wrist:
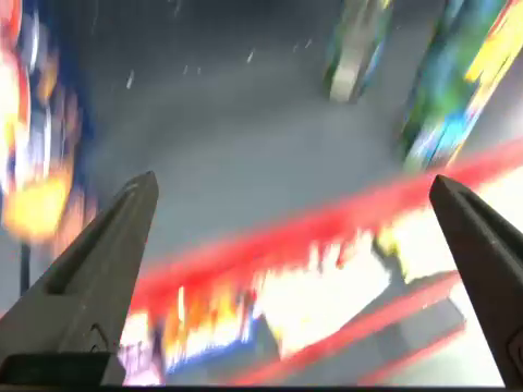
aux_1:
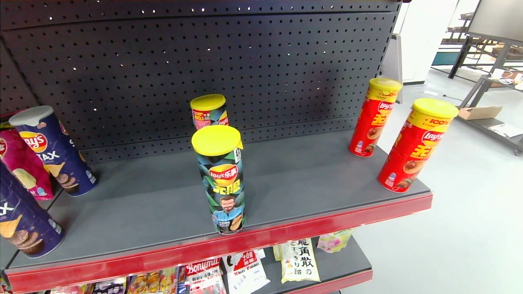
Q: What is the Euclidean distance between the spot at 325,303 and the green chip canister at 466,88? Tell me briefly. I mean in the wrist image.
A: Looks like 49.2 cm.
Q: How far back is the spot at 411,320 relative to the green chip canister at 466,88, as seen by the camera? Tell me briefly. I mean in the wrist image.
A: Roughly 42.9 cm.
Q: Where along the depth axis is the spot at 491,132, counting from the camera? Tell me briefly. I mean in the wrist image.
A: Roughly 39.3 cm from the viewpoint.
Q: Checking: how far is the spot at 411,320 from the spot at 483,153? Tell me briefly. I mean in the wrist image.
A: That's roughly 48.1 cm.
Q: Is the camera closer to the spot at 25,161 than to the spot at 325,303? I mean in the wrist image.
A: Yes.
